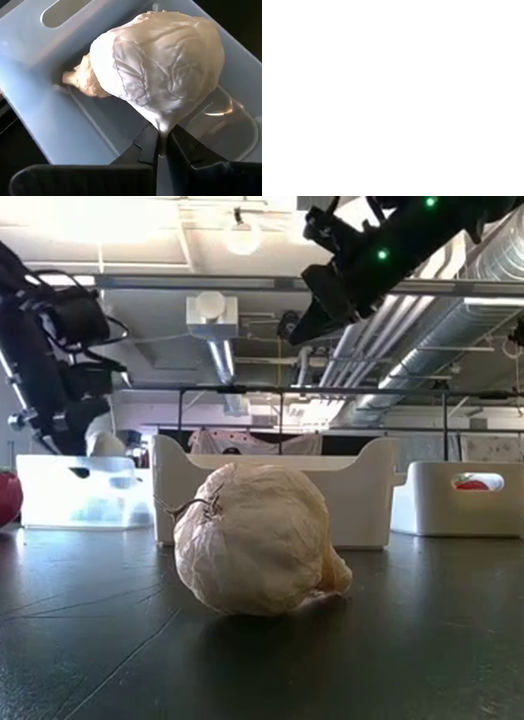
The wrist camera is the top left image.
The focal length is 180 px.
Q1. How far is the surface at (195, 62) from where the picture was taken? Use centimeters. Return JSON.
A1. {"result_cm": 7.5}

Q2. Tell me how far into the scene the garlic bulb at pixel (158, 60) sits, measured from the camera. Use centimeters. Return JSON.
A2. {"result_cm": 7.6}

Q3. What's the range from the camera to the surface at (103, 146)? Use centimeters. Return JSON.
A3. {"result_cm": 16.8}

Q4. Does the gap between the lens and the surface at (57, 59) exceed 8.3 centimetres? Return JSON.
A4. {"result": true}

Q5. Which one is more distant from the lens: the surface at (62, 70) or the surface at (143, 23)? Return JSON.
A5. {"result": "surface at (62, 70)"}

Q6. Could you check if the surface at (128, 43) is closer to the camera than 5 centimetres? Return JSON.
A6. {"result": false}

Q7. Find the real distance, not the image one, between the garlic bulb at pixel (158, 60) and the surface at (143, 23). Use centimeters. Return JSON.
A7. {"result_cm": 2.1}

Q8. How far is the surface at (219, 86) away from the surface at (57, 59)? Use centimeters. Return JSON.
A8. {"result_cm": 15.2}

